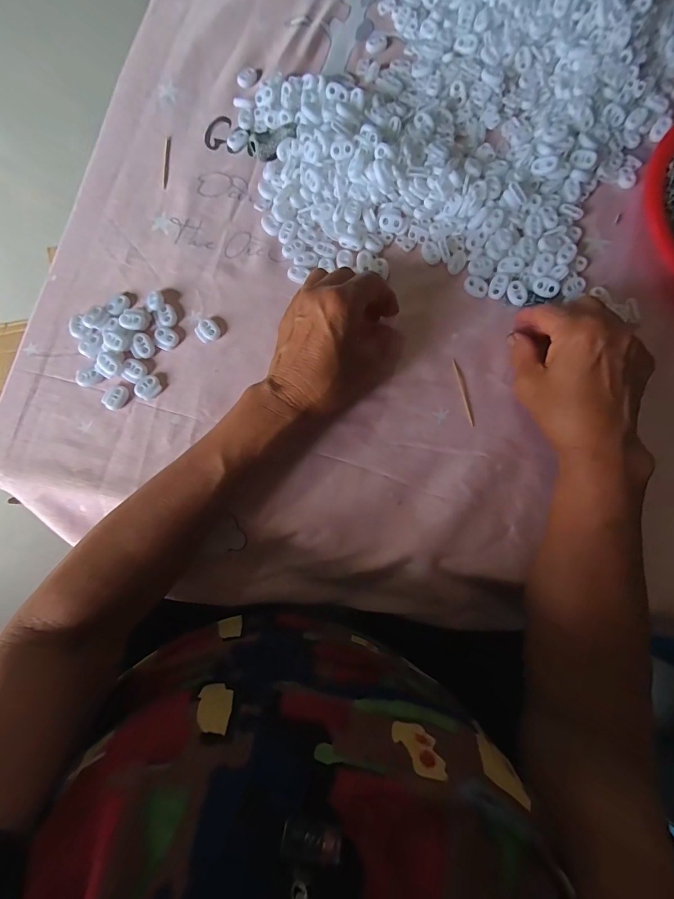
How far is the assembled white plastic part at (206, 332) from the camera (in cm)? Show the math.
Opposite edges: (194, 331), (221, 331)
Physical size ≈ 2.5 cm
Size in pixels = 221 - 194 = 27 px
Focal length ≈ 390 px
Distance from the camera = focal length × physical size / size in pixels = 390 × 2.5 / 27 = 36.1 cm
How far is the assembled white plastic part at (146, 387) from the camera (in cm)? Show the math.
Opposite edges: (133, 387), (162, 387)
Physical size ≈ 2.5 cm
Size in pixels = 162 - 133 = 29 px
Distance from the camera = focal length × physical size / size in pixels = 390 × 2.5 / 29 = 33.6 cm
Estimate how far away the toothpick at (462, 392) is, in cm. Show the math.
Opposite edges: (454, 359), (473, 427)
Physical size ≈ 6.1 cm
Size in pixels = √((473 - 454)² + (427 - 359)²) = 71 px
Distance from the camera = focal length × physical size / size in pixels = 390 × 6.1 / 71 = 33.5 cm
